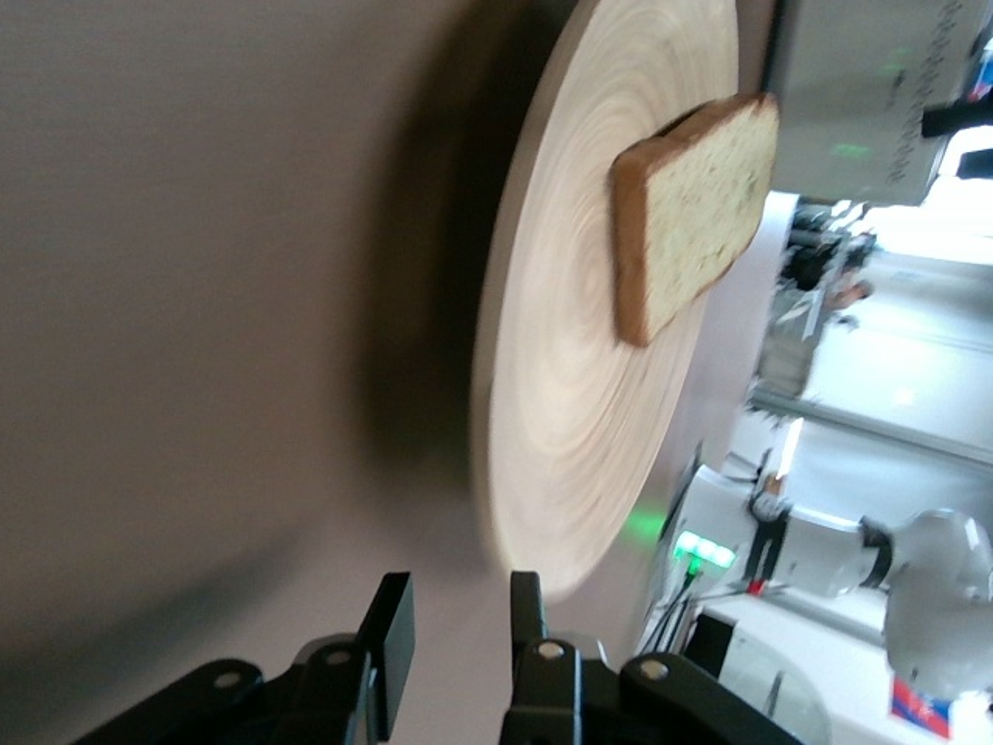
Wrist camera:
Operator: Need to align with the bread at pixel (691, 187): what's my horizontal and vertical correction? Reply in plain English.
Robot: 4.3 inches to the right and 5.9 inches up should do it.
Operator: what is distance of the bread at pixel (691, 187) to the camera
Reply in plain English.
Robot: That's 12.3 inches.
